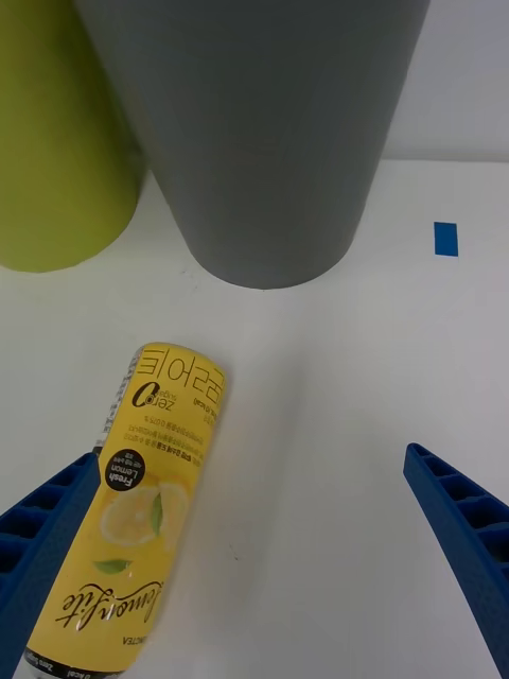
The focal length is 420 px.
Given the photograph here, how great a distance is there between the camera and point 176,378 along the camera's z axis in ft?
0.79

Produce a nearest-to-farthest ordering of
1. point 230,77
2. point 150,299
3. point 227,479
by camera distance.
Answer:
point 230,77 < point 227,479 < point 150,299

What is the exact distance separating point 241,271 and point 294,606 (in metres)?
0.23

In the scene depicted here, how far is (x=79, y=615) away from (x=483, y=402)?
271 millimetres

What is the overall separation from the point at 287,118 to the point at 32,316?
0.27 m

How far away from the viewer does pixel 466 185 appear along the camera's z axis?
38.7 cm

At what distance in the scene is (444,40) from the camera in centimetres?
32.7

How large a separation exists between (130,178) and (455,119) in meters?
0.30

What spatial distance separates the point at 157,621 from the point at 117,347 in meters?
0.19

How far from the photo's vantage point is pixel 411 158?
0.42m

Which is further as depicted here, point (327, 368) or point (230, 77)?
point (327, 368)

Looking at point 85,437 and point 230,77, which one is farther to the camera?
point 85,437

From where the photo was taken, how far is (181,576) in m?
0.25

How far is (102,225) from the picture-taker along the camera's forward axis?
1.189 feet

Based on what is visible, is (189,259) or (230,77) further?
(189,259)

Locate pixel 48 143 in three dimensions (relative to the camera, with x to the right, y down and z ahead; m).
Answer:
(-0.135, -0.133, 0.276)

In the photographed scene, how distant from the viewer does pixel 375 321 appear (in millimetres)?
323

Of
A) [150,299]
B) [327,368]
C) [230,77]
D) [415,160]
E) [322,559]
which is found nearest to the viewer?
[230,77]

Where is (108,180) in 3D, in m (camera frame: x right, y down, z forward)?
(-0.117, -0.134, 0.343)

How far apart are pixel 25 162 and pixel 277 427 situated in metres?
0.25

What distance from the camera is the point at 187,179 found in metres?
0.25

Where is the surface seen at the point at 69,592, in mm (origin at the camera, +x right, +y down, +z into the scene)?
(-84, 116, 191)

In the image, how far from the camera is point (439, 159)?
0.42 m
